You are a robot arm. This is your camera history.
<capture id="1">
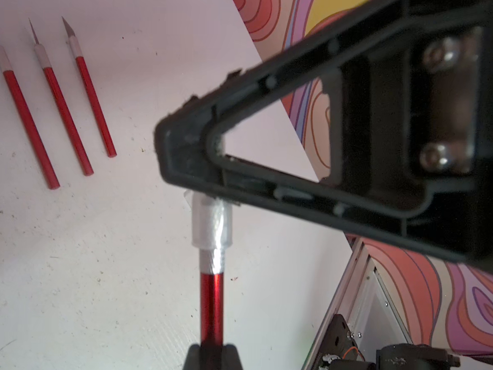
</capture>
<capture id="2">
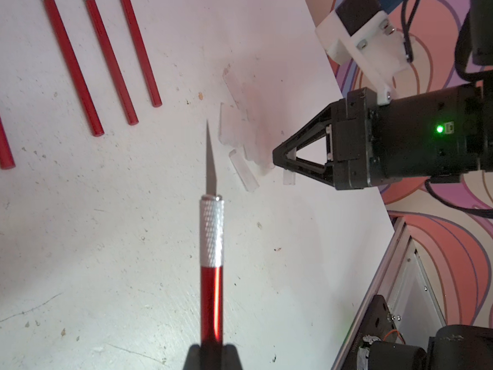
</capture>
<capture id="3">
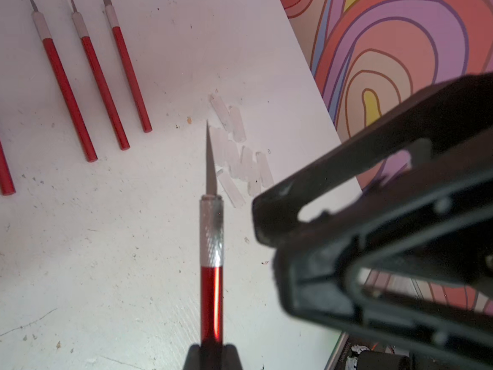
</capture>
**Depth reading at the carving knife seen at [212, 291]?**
~93mm

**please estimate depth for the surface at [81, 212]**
~195mm

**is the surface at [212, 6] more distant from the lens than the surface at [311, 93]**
No

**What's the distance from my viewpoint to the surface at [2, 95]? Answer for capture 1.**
~200mm

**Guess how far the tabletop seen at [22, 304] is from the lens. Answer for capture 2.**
~141mm

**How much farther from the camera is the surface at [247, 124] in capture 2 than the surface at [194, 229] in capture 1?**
225mm

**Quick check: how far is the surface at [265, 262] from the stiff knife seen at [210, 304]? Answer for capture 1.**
~293mm

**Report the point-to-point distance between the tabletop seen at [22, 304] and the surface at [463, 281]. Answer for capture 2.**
~697mm

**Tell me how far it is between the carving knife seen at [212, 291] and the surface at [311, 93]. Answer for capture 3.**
~465mm

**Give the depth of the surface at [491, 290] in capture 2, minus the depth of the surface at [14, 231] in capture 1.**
386mm

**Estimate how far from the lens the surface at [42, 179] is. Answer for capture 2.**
~163mm

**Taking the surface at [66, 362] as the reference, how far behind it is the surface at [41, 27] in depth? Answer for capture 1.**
~63mm

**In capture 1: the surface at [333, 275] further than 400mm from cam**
Yes

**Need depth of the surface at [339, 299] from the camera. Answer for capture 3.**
~69mm

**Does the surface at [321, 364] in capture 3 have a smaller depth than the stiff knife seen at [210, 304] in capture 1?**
No

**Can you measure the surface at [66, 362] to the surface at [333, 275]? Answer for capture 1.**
~422mm

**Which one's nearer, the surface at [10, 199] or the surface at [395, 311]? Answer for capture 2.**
The surface at [10, 199]

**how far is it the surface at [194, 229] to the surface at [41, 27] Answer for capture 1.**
~268mm

